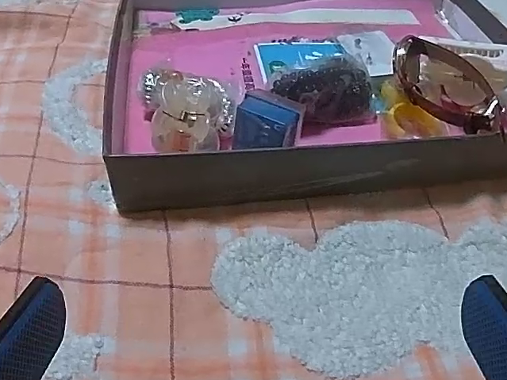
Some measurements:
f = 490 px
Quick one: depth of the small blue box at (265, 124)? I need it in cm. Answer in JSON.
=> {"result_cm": 24.4}
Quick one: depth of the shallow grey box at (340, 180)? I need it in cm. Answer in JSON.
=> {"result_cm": 25.7}
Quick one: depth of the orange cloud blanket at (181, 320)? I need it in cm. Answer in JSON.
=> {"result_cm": 20.8}
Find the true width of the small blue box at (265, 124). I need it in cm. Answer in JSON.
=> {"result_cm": 3.4}
